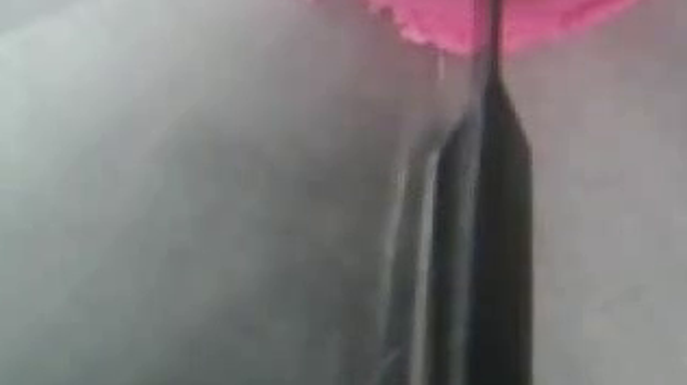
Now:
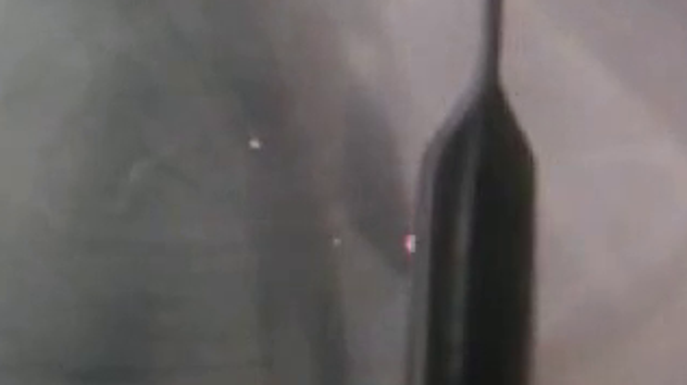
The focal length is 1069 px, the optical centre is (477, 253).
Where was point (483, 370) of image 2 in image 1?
moved
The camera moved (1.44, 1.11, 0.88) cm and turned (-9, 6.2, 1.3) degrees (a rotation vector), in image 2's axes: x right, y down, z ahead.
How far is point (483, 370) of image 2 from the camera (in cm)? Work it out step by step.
Same point in image 1: it moved, so can't triangulate
Depth ~ 10.8 cm
